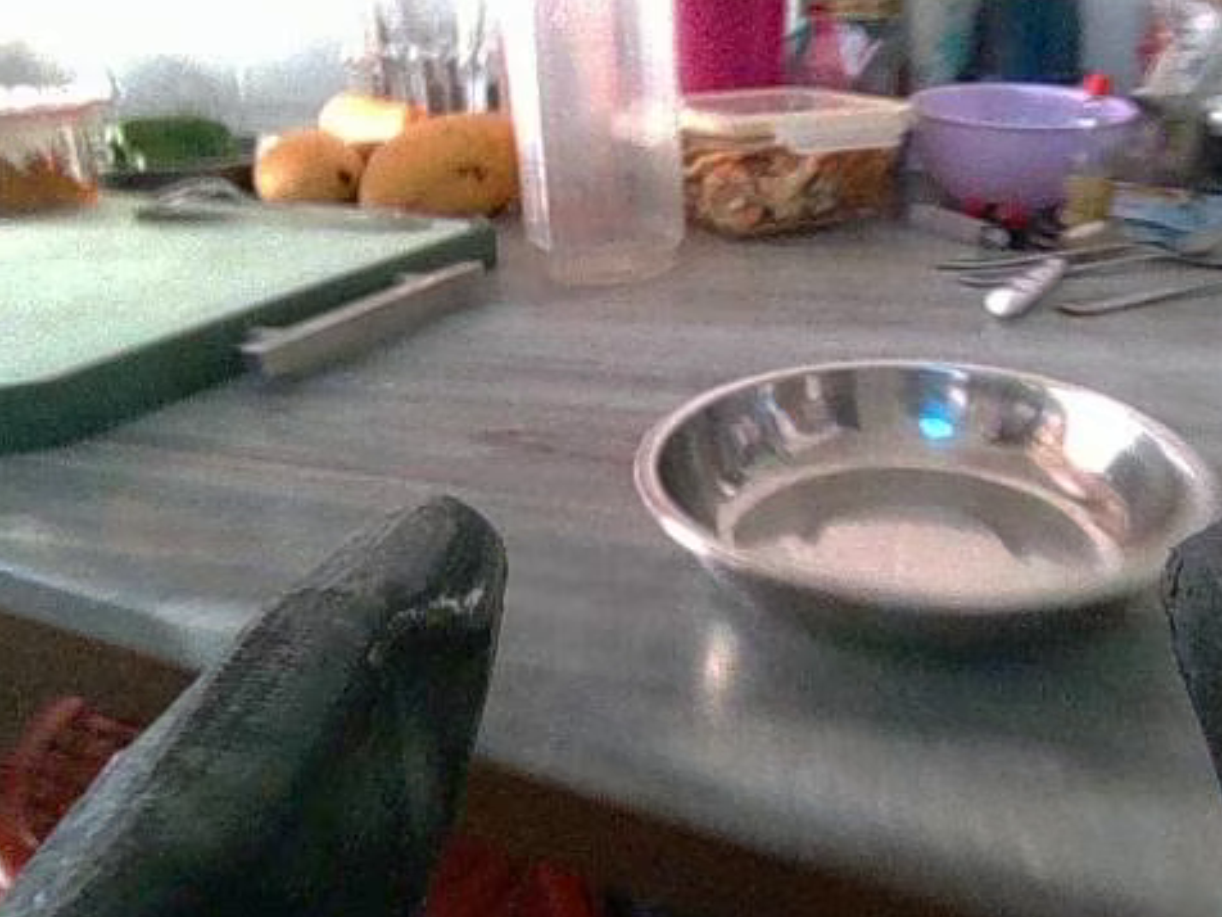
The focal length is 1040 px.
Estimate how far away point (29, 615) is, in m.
0.259
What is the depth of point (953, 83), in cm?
72.1
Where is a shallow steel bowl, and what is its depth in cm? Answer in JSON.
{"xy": [904, 494], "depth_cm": 27.2}
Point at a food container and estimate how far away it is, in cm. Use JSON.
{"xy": [781, 157], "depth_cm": 55.2}
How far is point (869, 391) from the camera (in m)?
0.303
